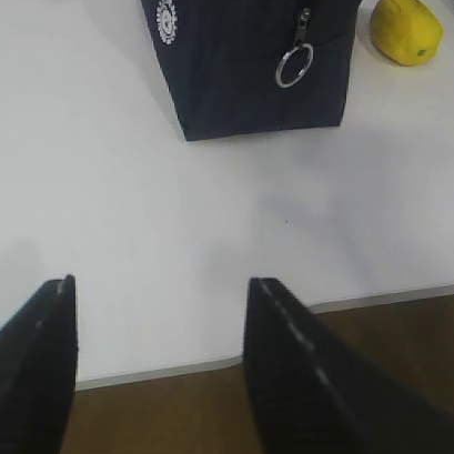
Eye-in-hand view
Check the distance from my fingertips to the lunch bag at column 256, row 19. -> 234 millimetres
